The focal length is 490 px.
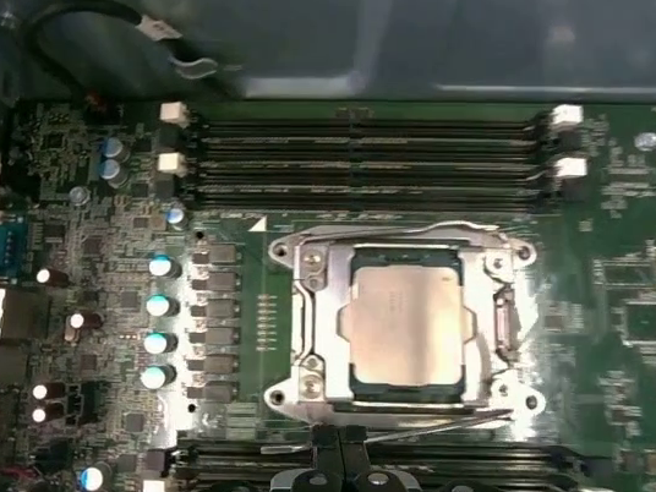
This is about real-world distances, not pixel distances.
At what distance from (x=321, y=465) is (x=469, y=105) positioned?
0.486 ft

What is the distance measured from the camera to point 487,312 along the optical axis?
0.589ft

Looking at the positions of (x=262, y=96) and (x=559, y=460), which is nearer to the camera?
(x=559, y=460)

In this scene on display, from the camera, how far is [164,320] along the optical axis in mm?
182

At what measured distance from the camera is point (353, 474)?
0.389 ft

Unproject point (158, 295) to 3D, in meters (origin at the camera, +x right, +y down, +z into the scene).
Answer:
(-0.063, 0.018, 0.177)

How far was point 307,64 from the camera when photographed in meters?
0.18

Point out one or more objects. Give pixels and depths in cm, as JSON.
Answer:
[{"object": "thin metal lever", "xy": [415, 432], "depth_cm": 17.6}, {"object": "cpu cover", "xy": [322, 327], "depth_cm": 17.8}]

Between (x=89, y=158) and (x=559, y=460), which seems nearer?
(x=559, y=460)

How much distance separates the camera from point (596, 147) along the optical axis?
0.20 metres

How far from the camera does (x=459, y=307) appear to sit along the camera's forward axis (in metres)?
0.18

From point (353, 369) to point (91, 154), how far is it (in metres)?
0.14

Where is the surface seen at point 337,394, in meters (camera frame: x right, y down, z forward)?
(0.003, 0.053, 0.173)

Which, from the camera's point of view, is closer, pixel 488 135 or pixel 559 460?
pixel 559 460

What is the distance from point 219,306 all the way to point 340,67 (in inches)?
3.94

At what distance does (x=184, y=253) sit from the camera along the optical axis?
18.7cm

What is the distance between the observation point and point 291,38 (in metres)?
0.17

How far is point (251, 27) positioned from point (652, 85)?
15.5 cm
